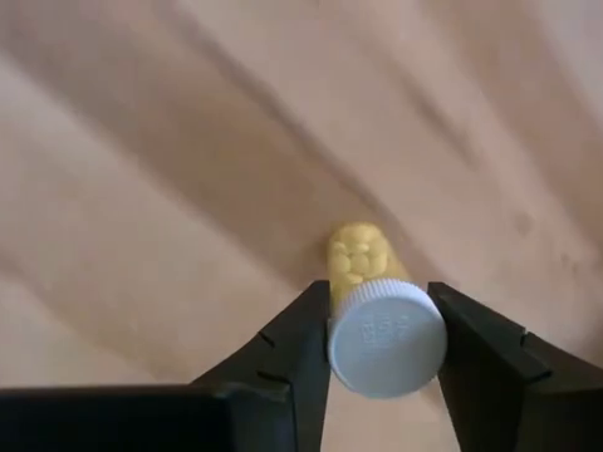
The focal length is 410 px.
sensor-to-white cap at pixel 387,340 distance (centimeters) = 8.4
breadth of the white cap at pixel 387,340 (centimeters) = 2.5
